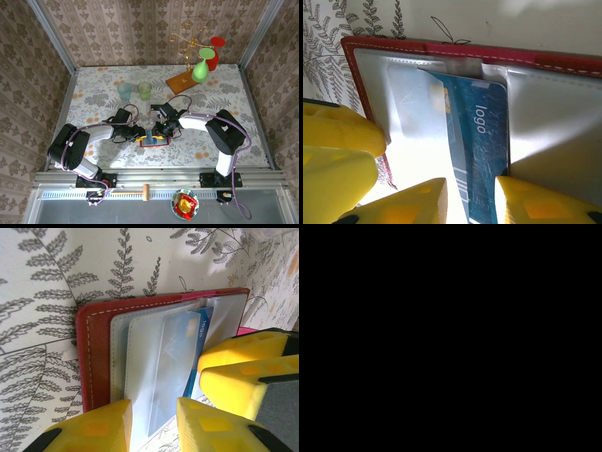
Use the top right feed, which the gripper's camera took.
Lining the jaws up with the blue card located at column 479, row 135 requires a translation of 0.3 cm right and 2.2 cm up.
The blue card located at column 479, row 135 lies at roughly 8.7 cm from the camera.
